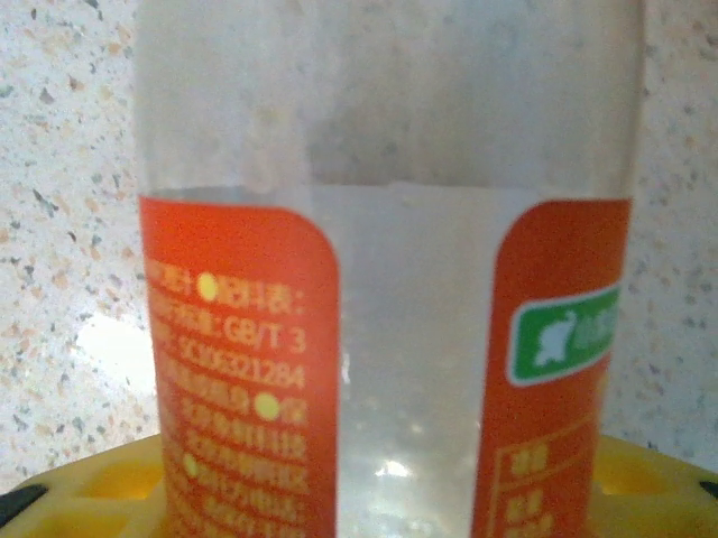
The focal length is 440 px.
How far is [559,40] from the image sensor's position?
3.23 inches

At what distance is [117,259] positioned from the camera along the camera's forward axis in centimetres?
9.7

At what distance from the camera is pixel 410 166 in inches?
3.49

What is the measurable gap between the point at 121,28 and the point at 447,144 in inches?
2.75

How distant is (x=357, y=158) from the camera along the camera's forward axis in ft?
0.29

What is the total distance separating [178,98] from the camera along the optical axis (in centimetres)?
9.1

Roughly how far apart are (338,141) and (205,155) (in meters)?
0.03

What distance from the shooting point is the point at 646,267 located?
0.09 metres

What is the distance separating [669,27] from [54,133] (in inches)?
4.90

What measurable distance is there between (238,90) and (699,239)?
0.10 m

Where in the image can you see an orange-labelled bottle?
(380, 336)

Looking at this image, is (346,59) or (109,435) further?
(109,435)

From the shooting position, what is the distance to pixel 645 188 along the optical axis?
8.6 centimetres

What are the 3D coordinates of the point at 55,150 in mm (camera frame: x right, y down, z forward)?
(-66, -27, 94)

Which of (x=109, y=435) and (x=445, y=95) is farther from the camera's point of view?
(x=109, y=435)

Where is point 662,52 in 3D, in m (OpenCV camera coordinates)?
(0.057, -0.042, 0.081)

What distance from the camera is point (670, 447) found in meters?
0.10
